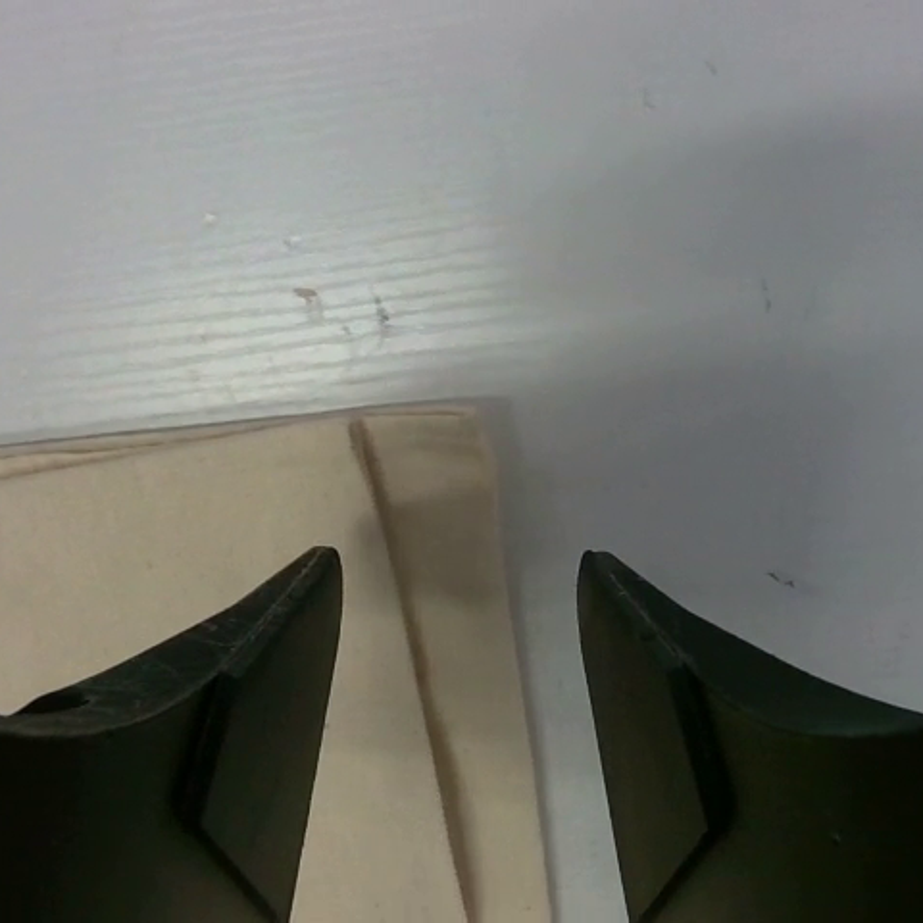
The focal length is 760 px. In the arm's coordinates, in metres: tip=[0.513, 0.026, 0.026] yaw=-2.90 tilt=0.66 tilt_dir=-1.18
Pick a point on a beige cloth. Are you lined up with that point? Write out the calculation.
Beige cloth: at (12, 575)
Where the gripper would land if it went straight down: (457, 522)
Error right in the image: about -0.109 m
Error up in the image: about -0.017 m
Image right, in the arm's axes = (cos(yaw), sin(yaw)) = (cos(-2.90), sin(-2.90)) = (-0.971, -0.239)
Image up, in the arm's axes = (-sin(yaw), cos(yaw)) = (0.239, -0.971)
Move = error right * image right + error up * image up = -0.109 * (-0.971, -0.239) + (-0.017) * (0.239, -0.971) = (0.102, 0.043) m
New position = tip + move = (0.513, 0.026) + (0.102, 0.043) = (0.615, 0.069) m
Length of the move = sqrt(0.102^2 + 0.043^2) = 0.111 m
Lined up (within 0.02 m)? 0.111 >= 0.02, so no
